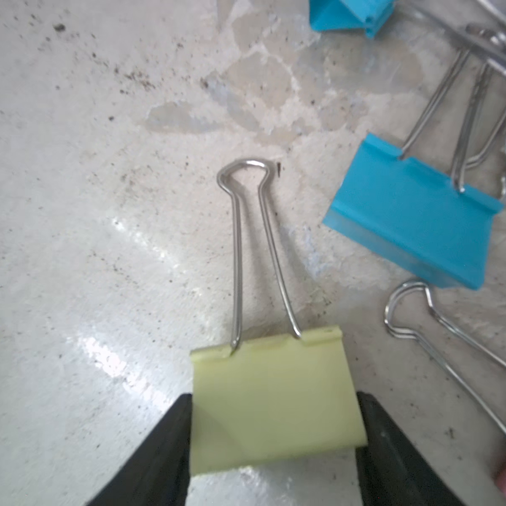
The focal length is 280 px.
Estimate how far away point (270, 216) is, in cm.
11.6
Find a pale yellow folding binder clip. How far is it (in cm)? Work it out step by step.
Position in the image: (274, 399)
Edges: (228, 165), (279, 458)
Apparent size = sqrt((279 - 228)**2 + (458 - 165)**2) = 297 px
Actual size ~ 9.8 cm
Distance from the camera = focal length * actual size / apparent size = 280 * 9.8 / 297 = 9.2 cm
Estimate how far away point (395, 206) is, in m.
0.09
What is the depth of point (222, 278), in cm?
11.6
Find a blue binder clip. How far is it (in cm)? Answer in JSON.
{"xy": [330, 20], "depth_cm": 11.5}
